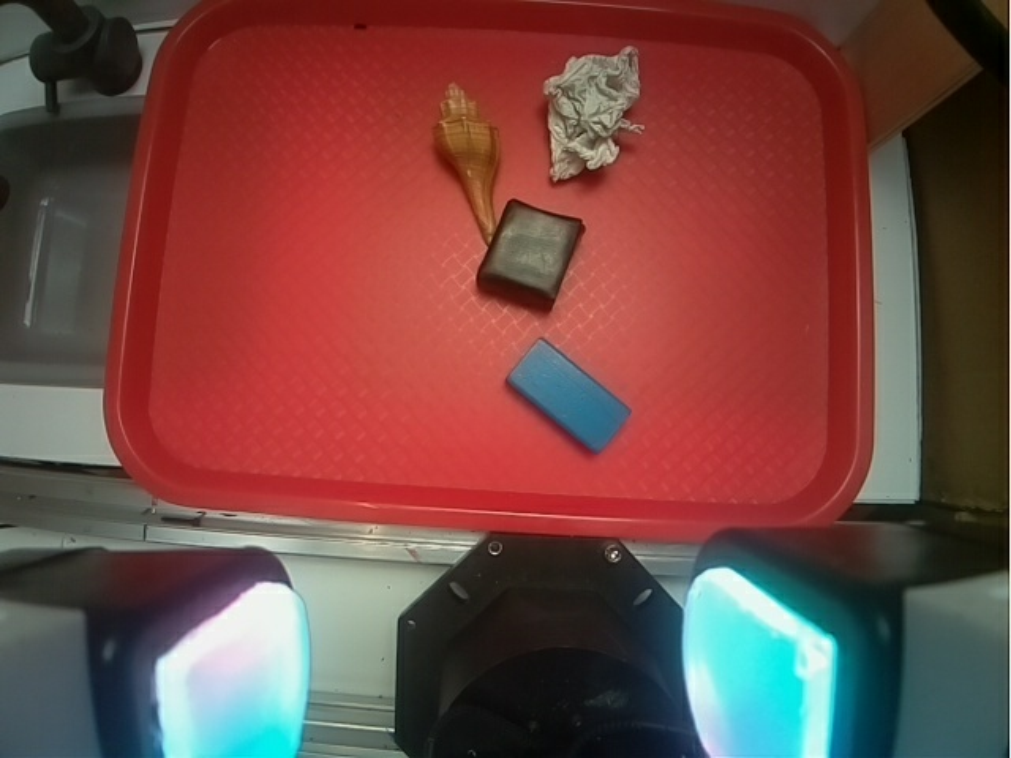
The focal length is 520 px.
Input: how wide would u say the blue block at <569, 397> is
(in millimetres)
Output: Roughly 29 millimetres.
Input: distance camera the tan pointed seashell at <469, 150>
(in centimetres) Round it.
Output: Roughly 27 centimetres.
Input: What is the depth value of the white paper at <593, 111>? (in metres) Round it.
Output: Roughly 0.26 metres.
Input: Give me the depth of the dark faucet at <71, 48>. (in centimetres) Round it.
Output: Roughly 27 centimetres.
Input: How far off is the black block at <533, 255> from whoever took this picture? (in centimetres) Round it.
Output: Roughly 26 centimetres.
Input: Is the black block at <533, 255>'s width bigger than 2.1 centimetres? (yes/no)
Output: Yes.
